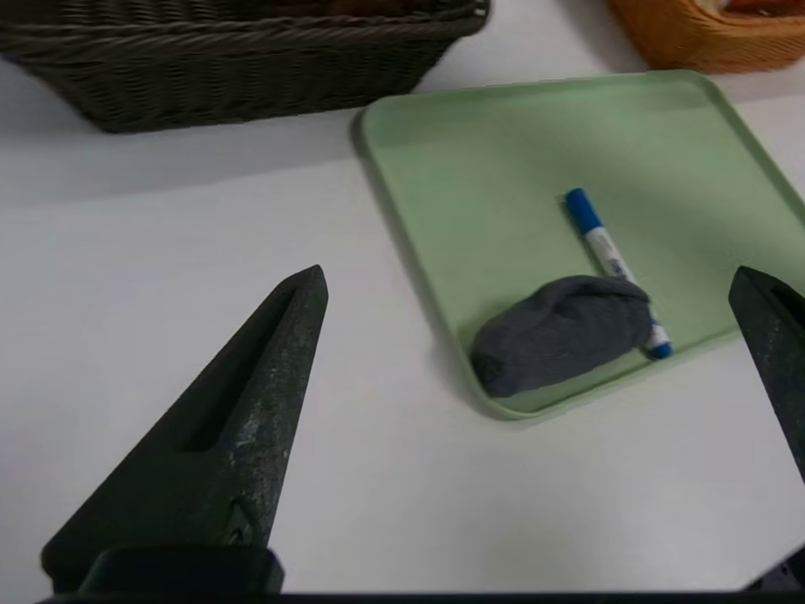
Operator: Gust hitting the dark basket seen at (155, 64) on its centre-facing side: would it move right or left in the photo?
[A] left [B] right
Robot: [A] left
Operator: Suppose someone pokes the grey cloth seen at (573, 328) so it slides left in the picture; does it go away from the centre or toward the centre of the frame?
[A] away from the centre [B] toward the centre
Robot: [B] toward the centre
